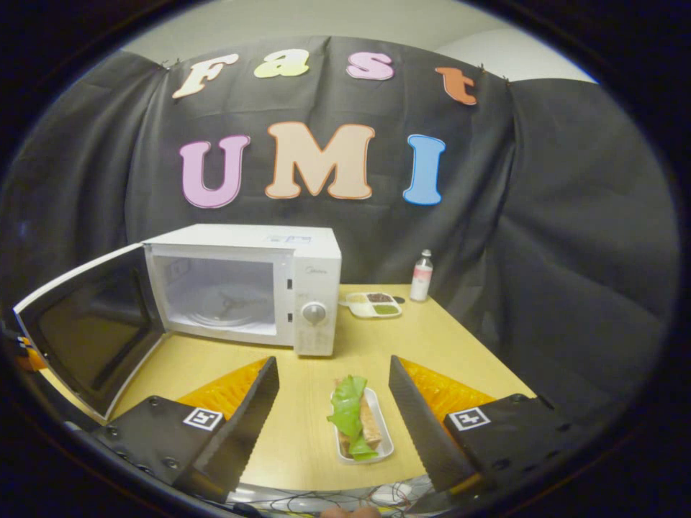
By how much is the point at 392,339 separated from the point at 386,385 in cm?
17.5

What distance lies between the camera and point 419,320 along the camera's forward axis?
2.129 feet

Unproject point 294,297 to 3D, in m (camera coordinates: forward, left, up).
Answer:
(0.405, 0.092, -0.079)

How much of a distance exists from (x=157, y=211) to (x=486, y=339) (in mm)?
1634

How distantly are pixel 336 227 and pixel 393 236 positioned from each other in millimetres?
214

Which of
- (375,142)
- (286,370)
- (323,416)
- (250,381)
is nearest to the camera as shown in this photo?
(250,381)

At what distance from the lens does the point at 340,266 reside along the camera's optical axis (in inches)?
15.57

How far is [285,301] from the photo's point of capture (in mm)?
437

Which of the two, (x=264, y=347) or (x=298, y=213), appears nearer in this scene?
(x=264, y=347)

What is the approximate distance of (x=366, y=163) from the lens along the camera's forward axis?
727 mm

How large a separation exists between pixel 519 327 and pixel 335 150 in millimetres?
1085

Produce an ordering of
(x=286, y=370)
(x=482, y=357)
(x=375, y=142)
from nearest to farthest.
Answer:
1. (x=286, y=370)
2. (x=482, y=357)
3. (x=375, y=142)

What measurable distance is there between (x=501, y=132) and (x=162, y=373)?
1.433 meters

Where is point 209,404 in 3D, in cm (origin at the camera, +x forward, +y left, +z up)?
(6.9, 6.1, -7.5)

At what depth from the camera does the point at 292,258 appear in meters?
0.405

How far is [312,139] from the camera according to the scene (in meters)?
0.679

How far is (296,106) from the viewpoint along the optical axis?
62.9cm

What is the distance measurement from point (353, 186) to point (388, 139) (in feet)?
0.790

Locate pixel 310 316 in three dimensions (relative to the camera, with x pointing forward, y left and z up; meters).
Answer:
(0.413, 0.065, -0.121)

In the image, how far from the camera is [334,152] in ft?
2.306

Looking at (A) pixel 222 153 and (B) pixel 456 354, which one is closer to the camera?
(B) pixel 456 354

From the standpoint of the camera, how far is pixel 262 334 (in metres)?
0.460

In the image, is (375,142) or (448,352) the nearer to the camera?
(448,352)
